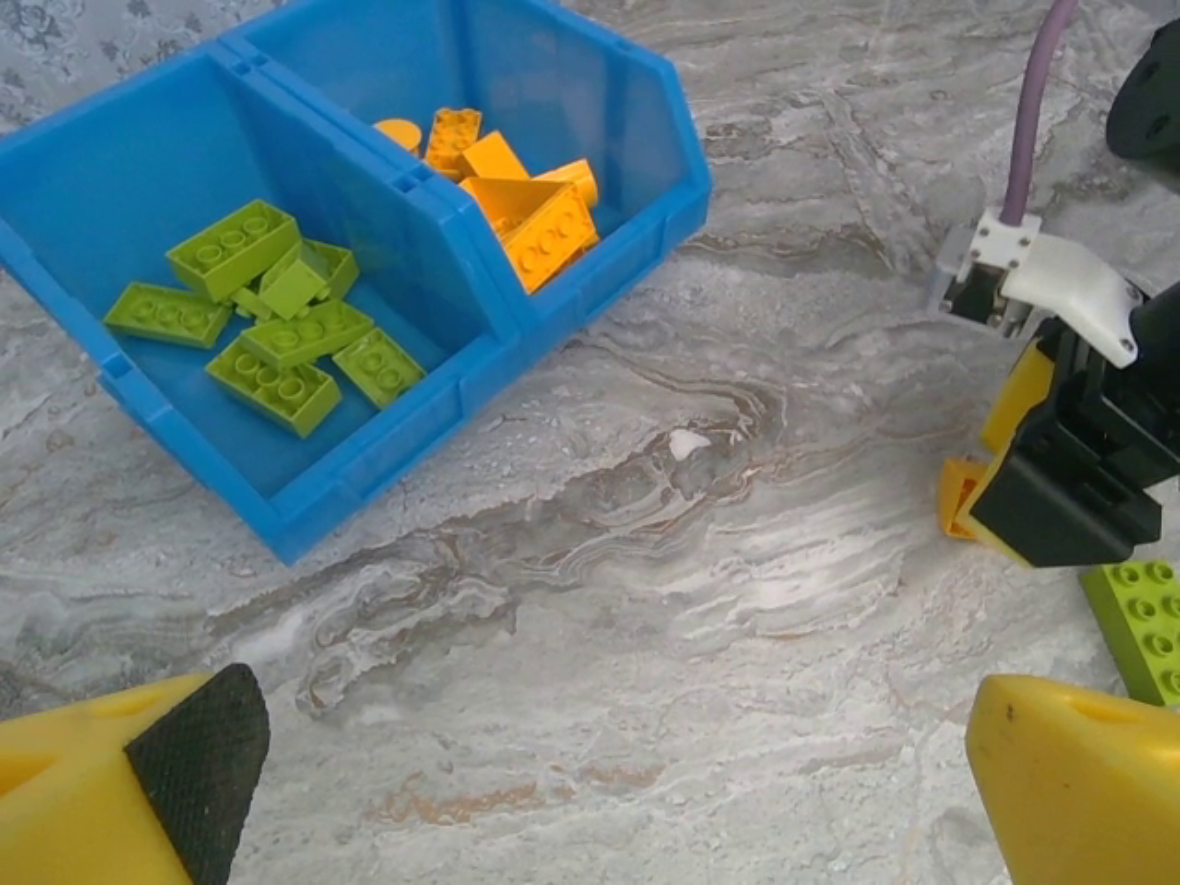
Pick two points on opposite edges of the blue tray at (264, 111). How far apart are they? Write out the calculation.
True span ≈ 24.7 cm
Edge pixels: (228, 34), (512, 378)
Apparent span = sqrt((512 - 228)^2 + (378 - 34)^2) = 446 px
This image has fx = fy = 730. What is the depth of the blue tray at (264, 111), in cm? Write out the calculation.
Distance from the camera = focal length * true span / apparent span = 730 * 24.7 / 446 = 40.4 cm
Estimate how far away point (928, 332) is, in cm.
43.0
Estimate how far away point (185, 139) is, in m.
0.399
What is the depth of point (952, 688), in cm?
32.4
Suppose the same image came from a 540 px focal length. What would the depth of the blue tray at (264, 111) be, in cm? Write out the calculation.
Distance from the camera = focal length * true span / apparent span = 540 * 24.7 / 446 = 29.9 cm
